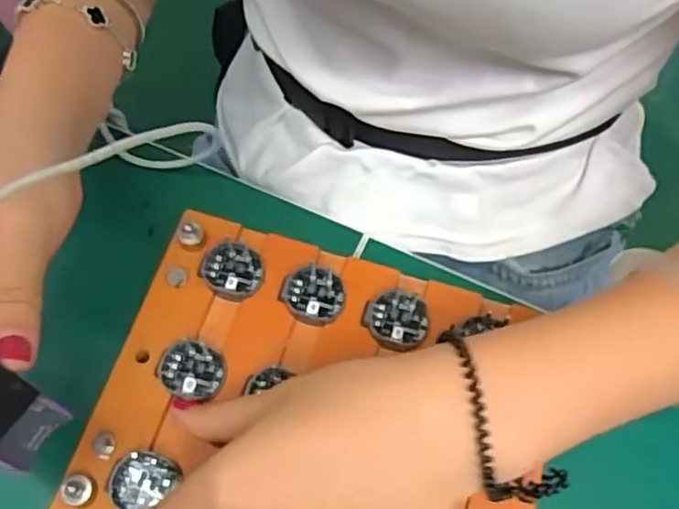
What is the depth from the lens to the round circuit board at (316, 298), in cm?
31.6
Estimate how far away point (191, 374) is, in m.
0.298
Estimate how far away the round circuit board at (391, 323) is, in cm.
31.2
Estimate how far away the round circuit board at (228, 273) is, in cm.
32.1
